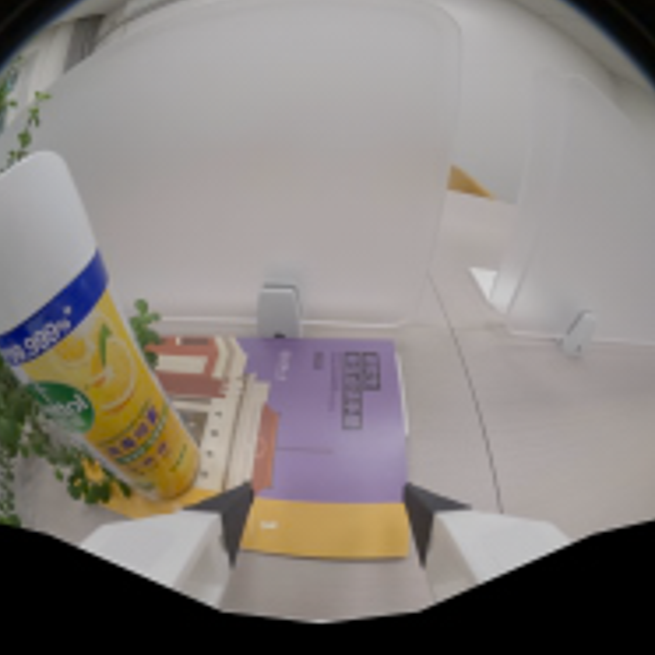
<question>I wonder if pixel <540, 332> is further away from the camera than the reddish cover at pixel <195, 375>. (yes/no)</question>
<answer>Yes.</answer>
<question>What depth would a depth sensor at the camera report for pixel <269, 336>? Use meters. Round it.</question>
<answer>Relative to the camera, pixel <269, 336> sits at a depth of 0.28 m.</answer>
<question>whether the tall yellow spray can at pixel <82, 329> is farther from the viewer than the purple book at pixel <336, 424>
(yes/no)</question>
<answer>No.</answer>
